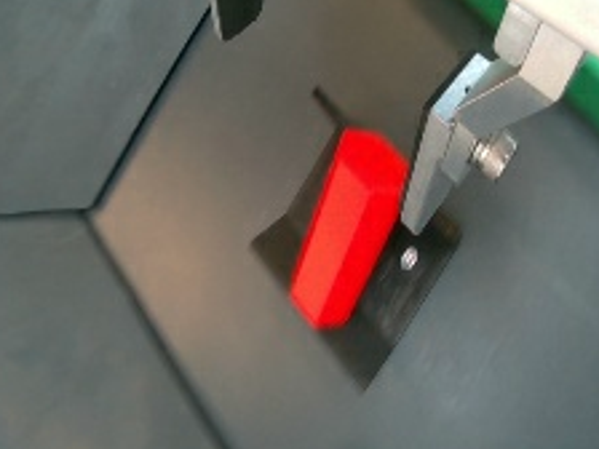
Query: Determine the physical width of the bright red hexagonal prism at pixel <346, 231>. In centimetres, please. Number only.
Result: 4.9
Query: How far is the bright red hexagonal prism at pixel <346, 231> from where the picture was taken? In centimetres, please. Number only.
Result: 25.8
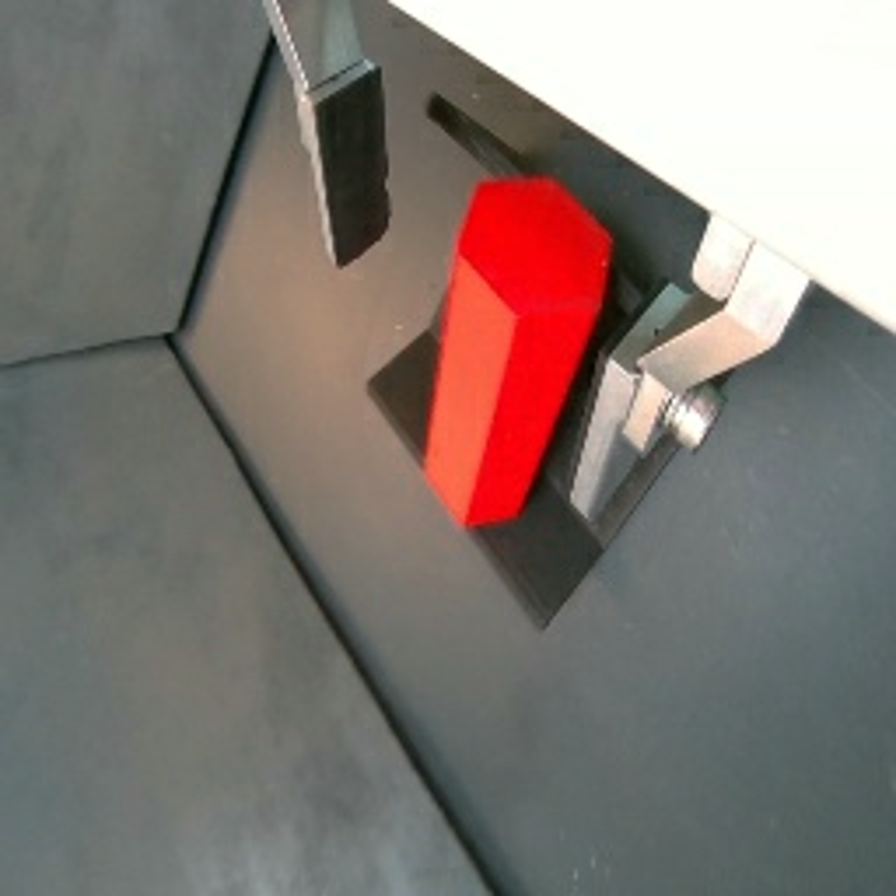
Query: Determine the physical width of the prism at pixel <509, 341>. In centimetres, please. Number only.
Result: 4.5
Query: How far is the prism at pixel <509, 341> from where the picture was taken? In centimetres, please. Number only.
Result: 16.0
